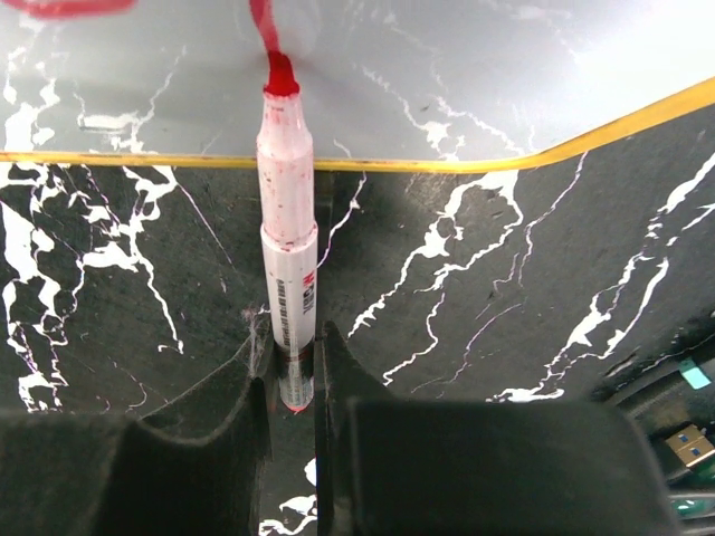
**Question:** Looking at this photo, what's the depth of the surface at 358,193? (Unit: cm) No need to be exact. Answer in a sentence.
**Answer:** Along the camera's viewing axis, the surface at 358,193 is 15 cm out.

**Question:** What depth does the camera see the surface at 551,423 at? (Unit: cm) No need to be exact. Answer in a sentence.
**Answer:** The distance from the camera to the surface at 551,423 comes out to 3 cm.

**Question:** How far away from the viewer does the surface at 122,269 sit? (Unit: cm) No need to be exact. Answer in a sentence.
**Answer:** The surface at 122,269 appears at a camera distance of 16 cm.

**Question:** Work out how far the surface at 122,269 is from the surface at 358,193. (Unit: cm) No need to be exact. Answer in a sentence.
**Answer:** Between the surface at 122,269 and the surface at 358,193, the distance is 9 cm.

